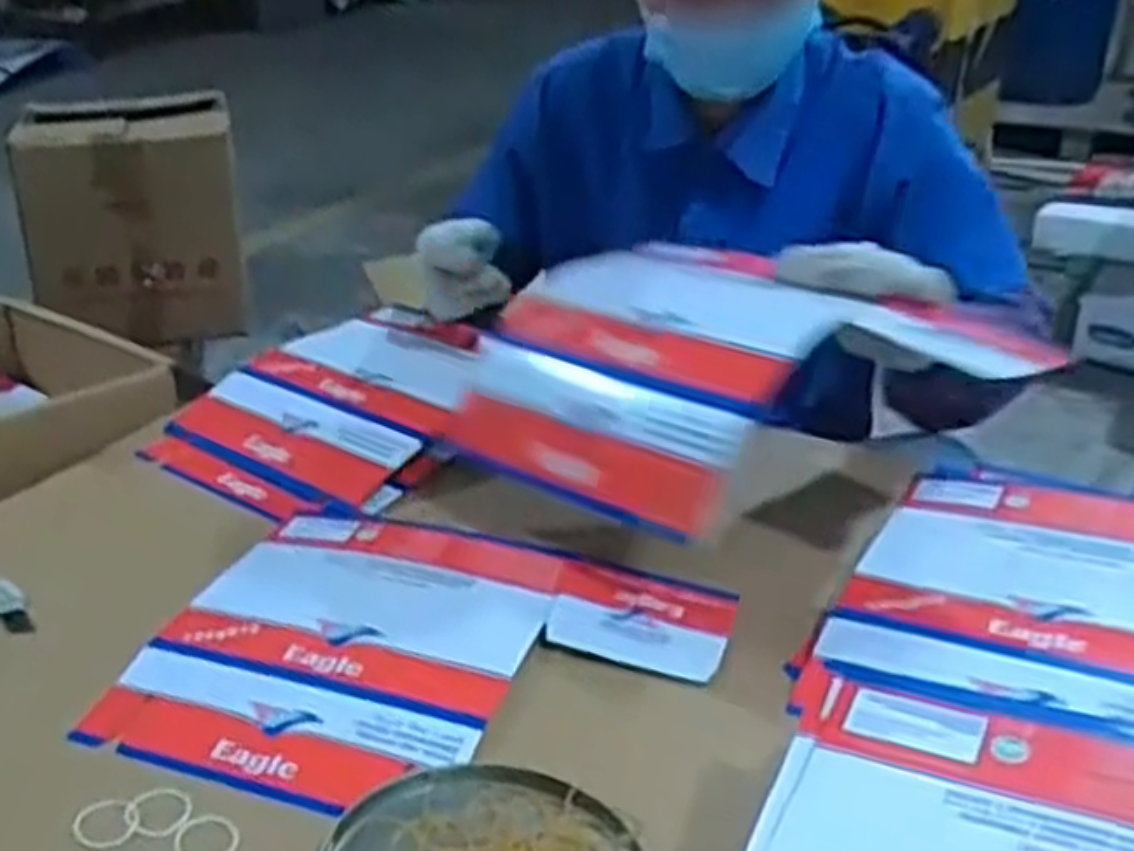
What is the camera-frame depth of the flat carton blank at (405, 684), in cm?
80.2
